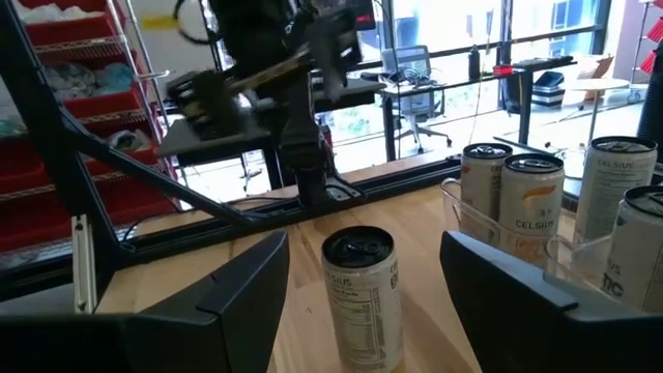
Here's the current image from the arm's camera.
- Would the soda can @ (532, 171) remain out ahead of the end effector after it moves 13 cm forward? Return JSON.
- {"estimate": true}
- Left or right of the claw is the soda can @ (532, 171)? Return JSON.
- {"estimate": "right"}
